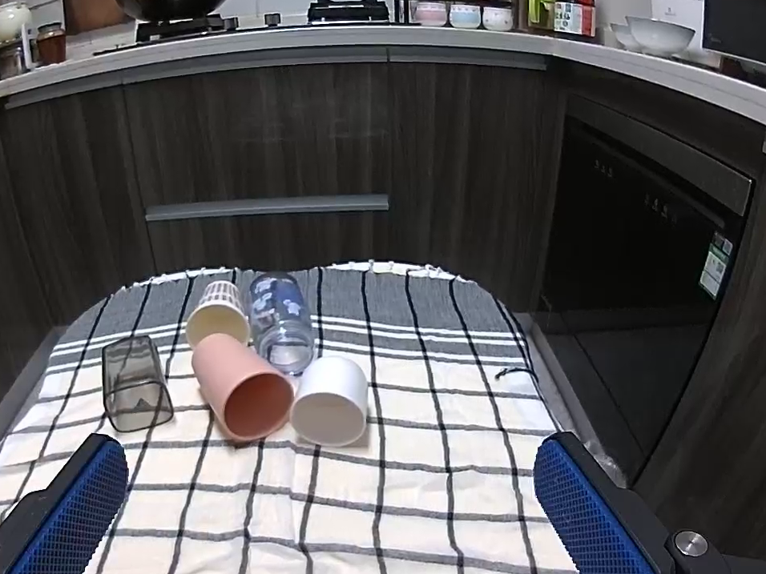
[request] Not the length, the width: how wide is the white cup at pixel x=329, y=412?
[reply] The white cup at pixel x=329, y=412: about 6.1 cm.
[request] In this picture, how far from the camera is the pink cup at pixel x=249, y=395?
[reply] Approximately 45.3 cm.
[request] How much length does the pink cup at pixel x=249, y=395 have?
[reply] Roughly 11.4 cm at its longest.
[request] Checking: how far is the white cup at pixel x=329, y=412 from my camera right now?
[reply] About 41.5 cm.
